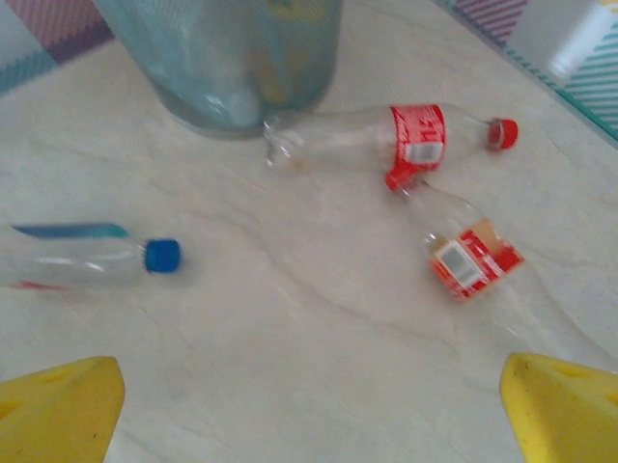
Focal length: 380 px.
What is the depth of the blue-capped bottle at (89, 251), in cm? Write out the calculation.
Actual size ≈ 5.7 cm
Edge pixels: (89, 223), (91, 286)
Size in pixels = √((91 - 89)² + (286 - 223)²) = 63 px
Distance from the camera = focal length × actual size / size in pixels = 380 × 5.7 / 63 = 34.4 cm
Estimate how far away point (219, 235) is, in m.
0.37
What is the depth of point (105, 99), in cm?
44.4
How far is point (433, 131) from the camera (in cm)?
33.8
